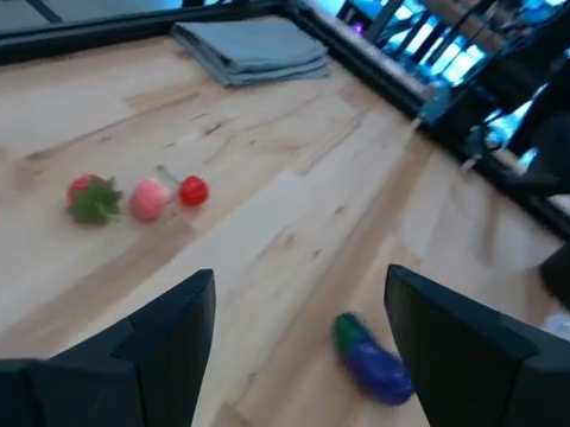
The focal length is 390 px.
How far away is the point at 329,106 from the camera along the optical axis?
55.2 centimetres

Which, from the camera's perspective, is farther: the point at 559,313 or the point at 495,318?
the point at 559,313

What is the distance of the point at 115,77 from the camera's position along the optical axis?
0.374 m

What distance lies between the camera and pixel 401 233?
440 mm

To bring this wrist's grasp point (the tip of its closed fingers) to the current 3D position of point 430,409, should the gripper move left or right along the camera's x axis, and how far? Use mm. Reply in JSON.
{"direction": "right", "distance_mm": 28}

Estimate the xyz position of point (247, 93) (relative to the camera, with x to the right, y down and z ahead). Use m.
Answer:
(-0.047, -0.148, 0.473)

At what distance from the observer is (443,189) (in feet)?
1.826

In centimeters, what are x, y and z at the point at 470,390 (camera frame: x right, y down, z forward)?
(3.3, 3.2, 7.0)

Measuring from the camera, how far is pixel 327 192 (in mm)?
420

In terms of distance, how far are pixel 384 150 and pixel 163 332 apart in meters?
0.519

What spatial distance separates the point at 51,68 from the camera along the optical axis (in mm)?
341

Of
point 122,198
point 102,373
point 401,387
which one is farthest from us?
point 122,198

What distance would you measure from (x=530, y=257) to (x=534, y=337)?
56.8 centimetres

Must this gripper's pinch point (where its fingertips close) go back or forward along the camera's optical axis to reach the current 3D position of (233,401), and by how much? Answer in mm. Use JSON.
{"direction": "forward", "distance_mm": 129}

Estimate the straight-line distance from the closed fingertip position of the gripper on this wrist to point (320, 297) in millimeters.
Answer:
223

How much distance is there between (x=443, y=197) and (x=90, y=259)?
17.96 inches

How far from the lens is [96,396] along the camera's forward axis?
4.5 centimetres

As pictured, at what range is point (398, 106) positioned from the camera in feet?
2.170

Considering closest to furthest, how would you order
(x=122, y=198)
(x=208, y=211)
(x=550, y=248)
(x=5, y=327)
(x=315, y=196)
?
(x=5, y=327) < (x=122, y=198) < (x=208, y=211) < (x=315, y=196) < (x=550, y=248)

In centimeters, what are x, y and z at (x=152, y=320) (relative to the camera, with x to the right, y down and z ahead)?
(-2.5, 2.0, 7.2)

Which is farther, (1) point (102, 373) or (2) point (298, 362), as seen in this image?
(2) point (298, 362)

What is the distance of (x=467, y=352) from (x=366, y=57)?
72.0cm

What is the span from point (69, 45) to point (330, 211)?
1.004 ft

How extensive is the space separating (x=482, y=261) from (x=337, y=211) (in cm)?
21.0

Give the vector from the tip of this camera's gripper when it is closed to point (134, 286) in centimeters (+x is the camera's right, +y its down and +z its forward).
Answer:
(-10.5, 2.9, 14.4)

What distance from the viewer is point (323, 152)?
470 millimetres

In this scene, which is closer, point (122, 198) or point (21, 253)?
point (21, 253)
